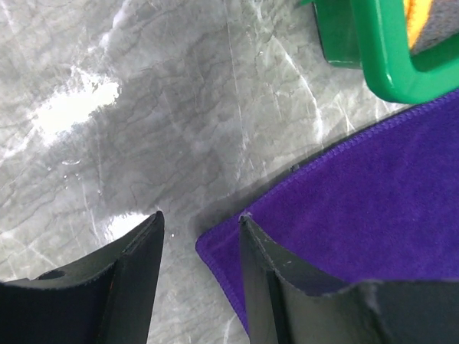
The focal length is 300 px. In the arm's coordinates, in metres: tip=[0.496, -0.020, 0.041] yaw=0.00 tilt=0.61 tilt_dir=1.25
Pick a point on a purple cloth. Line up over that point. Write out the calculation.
Purple cloth: at (369, 211)
Going straight down, the gripper lands at: (193, 202)
Gap right in the image ≈ 0.120 m
Gap up in the image ≈ -0.014 m
Image right, in the arm's axes = (cos(yaw), sin(yaw)) = (cos(0.00), sin(0.00)) = (1.000, 0.000)
Image up, in the arm's axes = (-sin(yaw), cos(yaw)) = (0.000, 1.000)
Move = gap right * image right + gap up * image up = 0.120 * (1.000, 0.000) + (-0.014) * (0.000, 1.000) = (0.120, -0.014) m
New position = tip + move = (0.496, -0.020) + (0.120, -0.014) = (0.616, -0.034) m
Length of the move = sqrt(0.120^2 + (-0.014)^2) = 0.121 m
Lined up before the move (within 0.02 m)? 0.121 >= 0.02, so no
